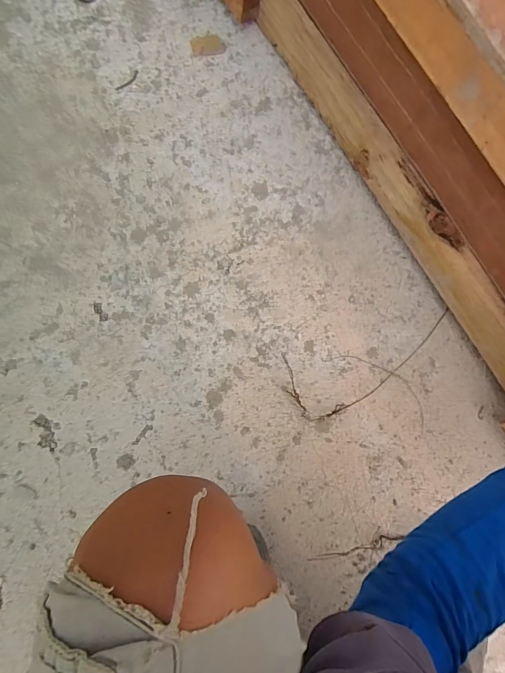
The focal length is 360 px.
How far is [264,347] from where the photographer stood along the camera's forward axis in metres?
0.559

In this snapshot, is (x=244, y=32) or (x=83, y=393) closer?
(x=83, y=393)

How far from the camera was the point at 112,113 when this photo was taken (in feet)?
1.931

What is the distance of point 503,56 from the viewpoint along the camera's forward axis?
1.190 ft

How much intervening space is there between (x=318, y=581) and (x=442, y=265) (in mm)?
493

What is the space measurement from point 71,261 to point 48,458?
0.940 ft

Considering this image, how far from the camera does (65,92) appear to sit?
0.585 metres

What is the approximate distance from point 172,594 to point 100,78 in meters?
0.731

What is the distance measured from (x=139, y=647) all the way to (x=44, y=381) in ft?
1.495

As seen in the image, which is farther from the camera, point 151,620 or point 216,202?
point 216,202

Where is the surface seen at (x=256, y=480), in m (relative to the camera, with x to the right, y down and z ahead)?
(0.007, 0.209, 0.524)

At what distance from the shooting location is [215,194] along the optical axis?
58.8cm

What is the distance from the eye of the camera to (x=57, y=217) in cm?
55.4

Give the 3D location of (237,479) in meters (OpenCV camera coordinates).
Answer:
(-0.021, 0.206, 0.520)

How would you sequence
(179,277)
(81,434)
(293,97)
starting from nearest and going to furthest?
(81,434) < (179,277) < (293,97)

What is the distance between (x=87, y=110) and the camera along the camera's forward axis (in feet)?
1.923

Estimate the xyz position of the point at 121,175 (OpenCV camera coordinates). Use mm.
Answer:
(-210, -258, 577)

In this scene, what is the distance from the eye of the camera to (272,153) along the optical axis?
24.15 inches

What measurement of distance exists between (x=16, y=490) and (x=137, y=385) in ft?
0.672

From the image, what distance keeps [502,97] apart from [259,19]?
1.513 ft

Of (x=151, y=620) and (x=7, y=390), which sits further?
(x=7, y=390)

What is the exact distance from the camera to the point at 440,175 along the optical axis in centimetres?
52.6

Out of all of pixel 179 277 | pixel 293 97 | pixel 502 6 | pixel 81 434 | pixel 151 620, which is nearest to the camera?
pixel 151 620
